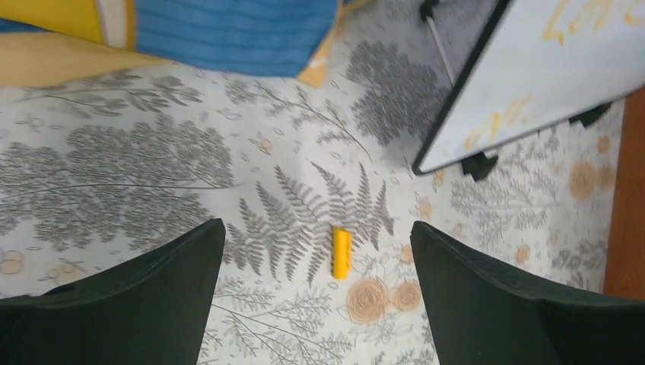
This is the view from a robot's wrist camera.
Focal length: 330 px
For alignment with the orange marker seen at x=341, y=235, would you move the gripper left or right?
Right, as far as I can tell.
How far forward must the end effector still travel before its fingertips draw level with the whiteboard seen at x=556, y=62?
Approx. 11.9 cm.
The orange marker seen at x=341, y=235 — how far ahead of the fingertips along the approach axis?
It's 5.9 cm.
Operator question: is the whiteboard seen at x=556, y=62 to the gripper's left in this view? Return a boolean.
false
